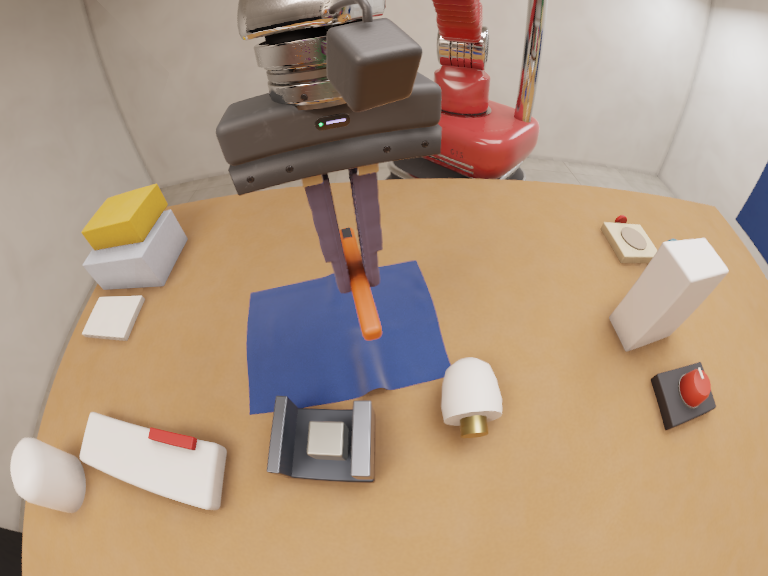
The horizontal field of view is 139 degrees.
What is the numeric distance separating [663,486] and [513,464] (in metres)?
0.252

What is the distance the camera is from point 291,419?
336 millimetres

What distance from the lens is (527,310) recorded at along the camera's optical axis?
1.520 ft

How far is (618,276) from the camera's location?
49.4cm

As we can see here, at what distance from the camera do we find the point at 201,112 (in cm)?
183.7

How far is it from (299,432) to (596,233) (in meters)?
0.667

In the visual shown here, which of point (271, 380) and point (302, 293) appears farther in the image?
point (302, 293)

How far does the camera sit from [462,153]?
697 mm

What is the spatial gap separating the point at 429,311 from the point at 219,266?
15.98 inches

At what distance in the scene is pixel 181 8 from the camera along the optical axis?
3.883 feet

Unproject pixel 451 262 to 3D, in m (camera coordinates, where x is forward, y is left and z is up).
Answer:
(0.533, -0.115, 0.044)

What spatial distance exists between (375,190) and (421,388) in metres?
0.279

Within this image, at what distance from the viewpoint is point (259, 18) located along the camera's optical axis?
0.340 ft

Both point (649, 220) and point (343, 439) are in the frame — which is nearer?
point (343, 439)

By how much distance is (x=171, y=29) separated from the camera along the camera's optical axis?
1.283 meters

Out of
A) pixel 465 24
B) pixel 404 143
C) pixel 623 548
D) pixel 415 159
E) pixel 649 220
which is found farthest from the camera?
pixel 415 159

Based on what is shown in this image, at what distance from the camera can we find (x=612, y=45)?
134.6 cm

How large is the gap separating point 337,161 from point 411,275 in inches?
13.97

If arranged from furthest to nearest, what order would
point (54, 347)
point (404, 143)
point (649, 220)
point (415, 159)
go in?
1. point (54, 347)
2. point (415, 159)
3. point (649, 220)
4. point (404, 143)

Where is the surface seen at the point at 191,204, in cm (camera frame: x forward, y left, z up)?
(71.7, 51.1, 22.2)

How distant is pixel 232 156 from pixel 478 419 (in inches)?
13.07

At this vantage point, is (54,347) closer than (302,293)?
No

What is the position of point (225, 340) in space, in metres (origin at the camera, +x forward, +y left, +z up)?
(0.457, 0.252, -0.083)
